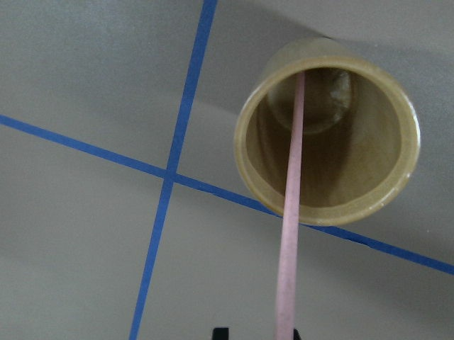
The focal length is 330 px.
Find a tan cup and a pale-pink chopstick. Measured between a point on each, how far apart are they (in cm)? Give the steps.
Tan cup: pixel (327, 134), depth ≈ 24.9 cm
Pale-pink chopstick: pixel (289, 212), depth ≈ 14.5 cm
Gap in the image plane ≈ 6.6 cm
Depth gap = 24.9 - 14.5 = 10.4 cm
Straight-line distance = √(gap in the image plane² + depth gap²) = √(6.6² + 10.4²) = 12.3 cm
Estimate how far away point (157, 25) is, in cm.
25.5
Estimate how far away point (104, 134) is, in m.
0.304
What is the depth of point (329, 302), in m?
0.351
